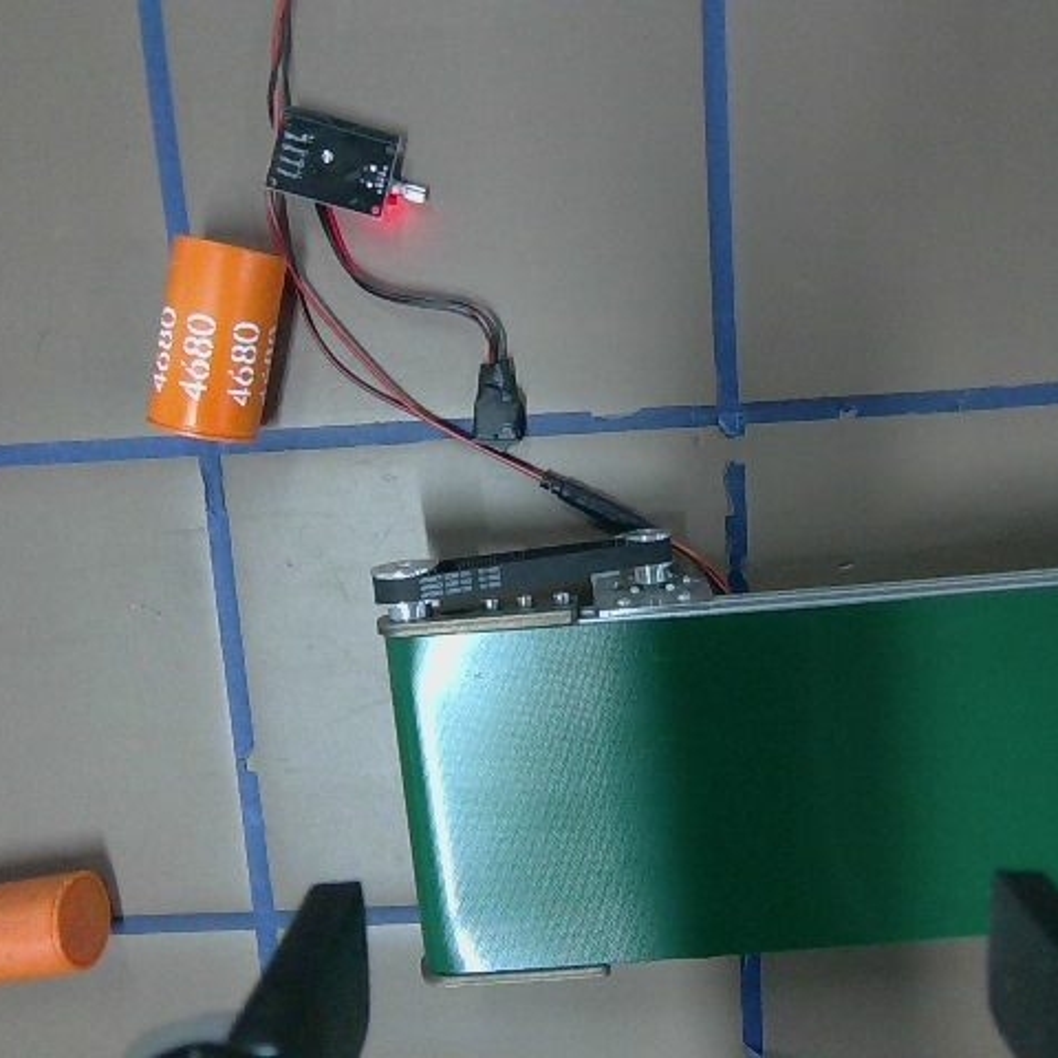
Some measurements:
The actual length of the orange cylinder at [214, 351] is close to 0.080 meters.
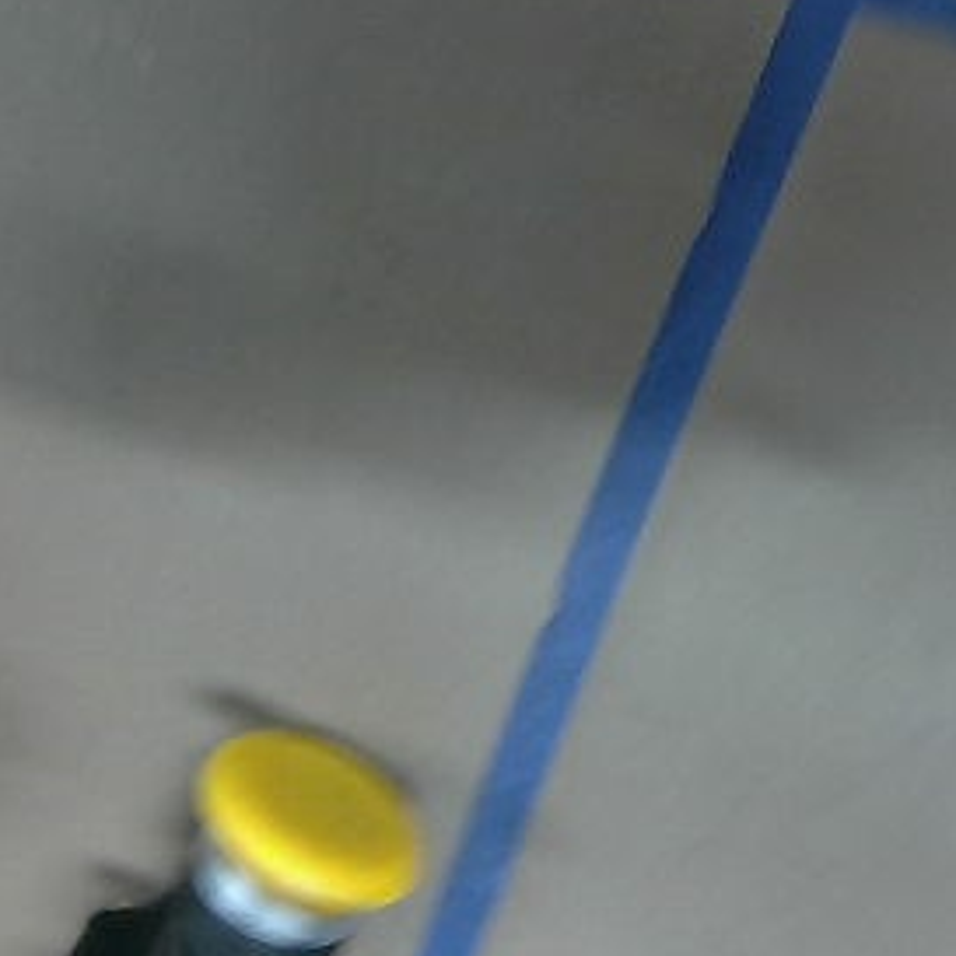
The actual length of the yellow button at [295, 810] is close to 0.040 meters.
